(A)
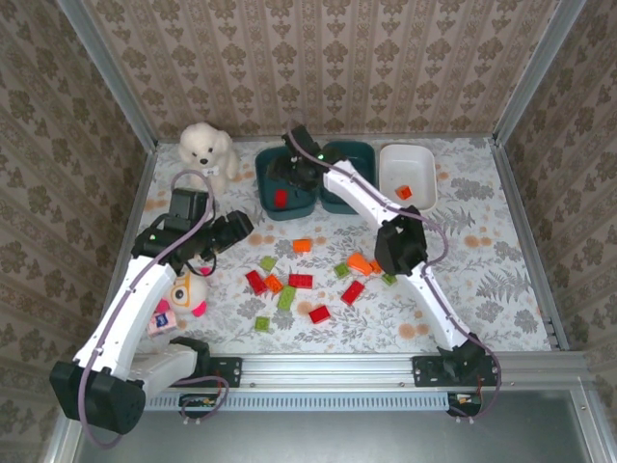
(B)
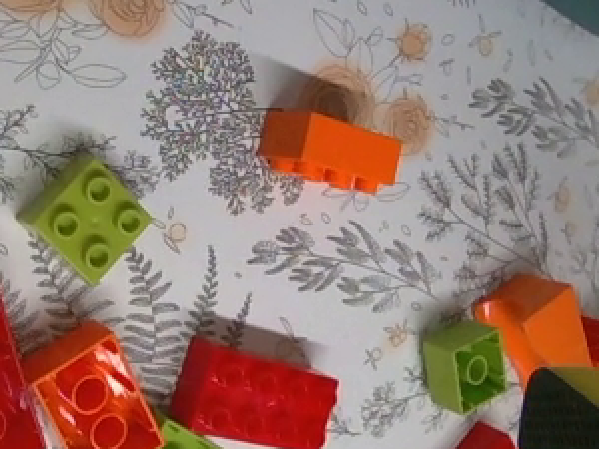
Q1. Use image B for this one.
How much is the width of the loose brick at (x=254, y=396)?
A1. 0.033 m

